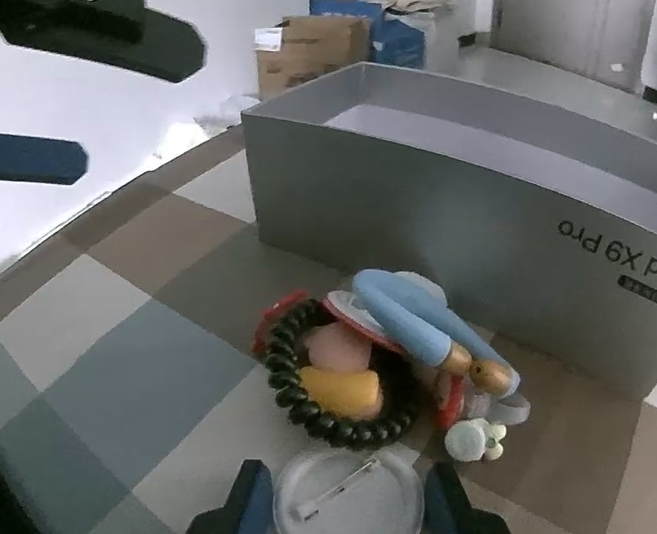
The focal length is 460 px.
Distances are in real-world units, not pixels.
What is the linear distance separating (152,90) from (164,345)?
1020 mm

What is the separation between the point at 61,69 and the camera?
789mm

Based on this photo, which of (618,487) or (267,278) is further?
(267,278)

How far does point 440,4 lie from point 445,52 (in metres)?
0.222

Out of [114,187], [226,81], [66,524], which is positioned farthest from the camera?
[226,81]

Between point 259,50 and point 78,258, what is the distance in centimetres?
105.1

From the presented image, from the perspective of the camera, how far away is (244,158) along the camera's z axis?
0.918ft

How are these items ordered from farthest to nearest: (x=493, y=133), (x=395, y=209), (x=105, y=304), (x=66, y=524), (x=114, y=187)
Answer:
(x=114, y=187), (x=493, y=133), (x=105, y=304), (x=395, y=209), (x=66, y=524)

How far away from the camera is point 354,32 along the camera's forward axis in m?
1.047

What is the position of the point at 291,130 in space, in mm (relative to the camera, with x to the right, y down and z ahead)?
(-14, -51, 165)

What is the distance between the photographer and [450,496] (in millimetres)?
91

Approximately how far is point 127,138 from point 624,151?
105.5cm

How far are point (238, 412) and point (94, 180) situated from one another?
39.77 inches

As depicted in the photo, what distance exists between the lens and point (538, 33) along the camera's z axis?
2.051 meters

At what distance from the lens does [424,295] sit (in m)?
0.157

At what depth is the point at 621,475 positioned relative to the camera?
11.2cm

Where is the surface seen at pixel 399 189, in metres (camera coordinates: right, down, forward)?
(0.024, -0.027, 0.153)

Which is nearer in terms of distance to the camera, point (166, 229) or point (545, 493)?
point (545, 493)

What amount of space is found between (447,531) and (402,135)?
20.7 cm

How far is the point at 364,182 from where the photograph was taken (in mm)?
160

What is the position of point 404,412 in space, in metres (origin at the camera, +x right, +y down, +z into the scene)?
(0.022, 0.042, 0.126)

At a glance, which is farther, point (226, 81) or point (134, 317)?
point (226, 81)

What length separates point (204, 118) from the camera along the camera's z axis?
114.5cm
